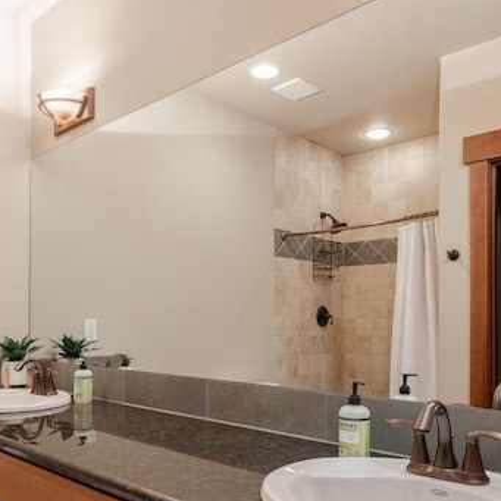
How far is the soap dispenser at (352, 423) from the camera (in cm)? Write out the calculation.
Endpoints: (354, 380), (354, 456)
True size ≈ 16.2 cm
Apparent size = 456 − 380 = 76 px
Focal length ≈ 530 px
Distance from the camera = focal length × true size ÷ apparent size = 530 × 16.2 ÷ 76 = 113.0 cm
